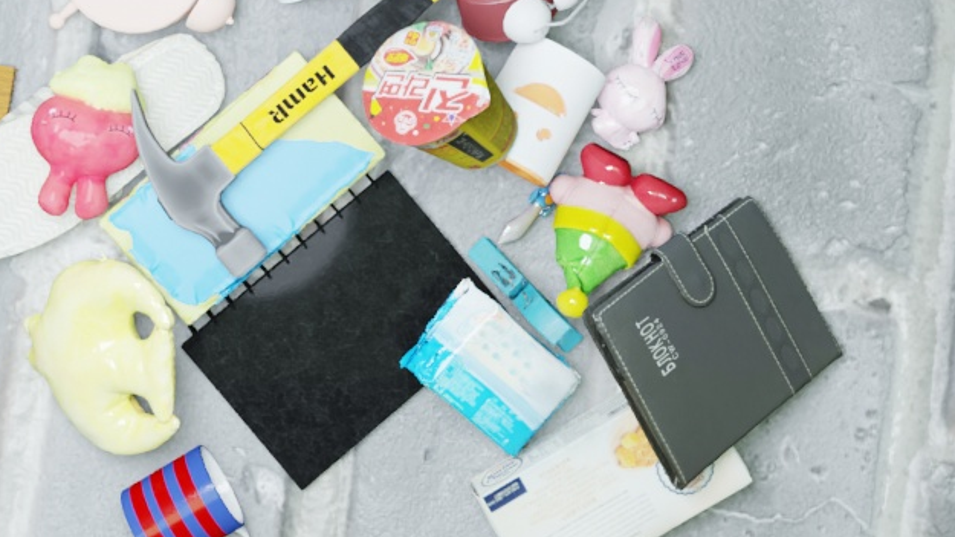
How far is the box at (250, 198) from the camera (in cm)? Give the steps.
Endpoints: (142, 270), (341, 100)
Actual size: about 21.9 cm
Apparent size = sqrt((341 - 142)^2 + (270 - 100)^2) = 262 px
Focal length: about 1400 px
Depth = focal length * actual size / apparent size = 1400 * 21.9 / 262 = 117.0 cm
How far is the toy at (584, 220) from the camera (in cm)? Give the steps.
Endpoints: (558, 309), (682, 190)
Actual size: about 14.3 cm
Apparent size = sqrt((682 - 558)^2 + (309 - 190)^2) = 172 px
Depth = focal length * actual size / apparent size = 1400 * 14.3 / 172 = 116.4 cm
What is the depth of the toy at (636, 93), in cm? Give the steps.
Endpoints: (660, 28), (604, 143)
Actual size: about 10.9 cm
Apparent size = sqrt((660 - 604)^2 + (143 - 28)^2) = 128 px
Depth = focal length * actual size / apparent size = 1400 * 10.9 / 128 = 119.2 cm
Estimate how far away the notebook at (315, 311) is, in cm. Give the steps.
Endpoints: (237, 414), (447, 239)
Actual size: about 23.3 cm
Apparent size = sqrt((447 - 237)^2 + (414 - 239)^2) = 273 px
Depth = focal length * actual size / apparent size = 1400 * 23.3 / 273 = 119.5 cm
